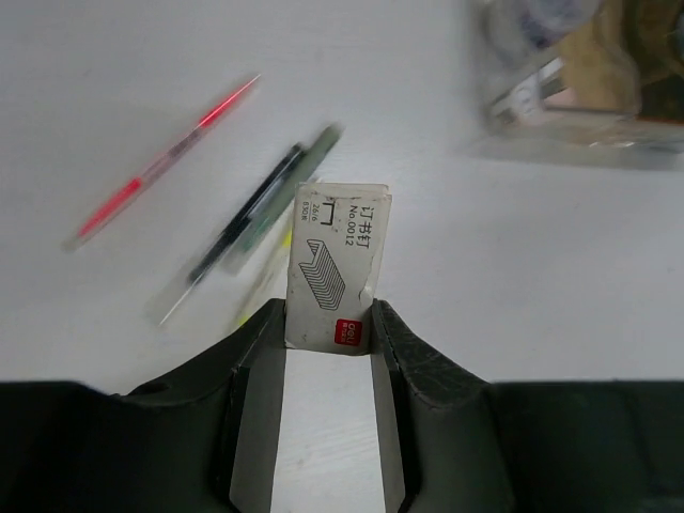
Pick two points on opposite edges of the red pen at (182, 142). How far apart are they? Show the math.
Physical size ≈ 15.7 cm
Edges: (66, 248), (258, 75)
Apparent size = √((258 - 66)² + (248 - 75)²) = 258 px
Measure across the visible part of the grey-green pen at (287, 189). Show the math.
Physical size ≈ 10.8 cm
Edges: (239, 251), (338, 126)
Apparent size = √((338 - 239)² + (251 - 126)²) = 159 px
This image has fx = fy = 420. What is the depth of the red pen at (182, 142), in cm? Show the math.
Depth = focal length × physical size / apparent size = 420 × 15.7 / 258 = 25.6 cm
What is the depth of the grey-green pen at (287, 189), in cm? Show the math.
Depth = focal length × physical size / apparent size = 420 × 10.8 / 159 = 28.5 cm
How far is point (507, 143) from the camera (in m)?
0.333
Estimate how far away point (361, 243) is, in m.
0.132
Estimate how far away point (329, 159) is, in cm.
28.6
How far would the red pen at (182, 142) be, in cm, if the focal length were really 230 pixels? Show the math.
Depth = focal length × physical size / apparent size = 230 × 15.7 / 258 = 14.0 cm
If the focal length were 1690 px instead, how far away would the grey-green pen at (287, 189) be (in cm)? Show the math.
Depth = focal length × physical size / apparent size = 1690 × 10.8 / 159 = 114.8 cm
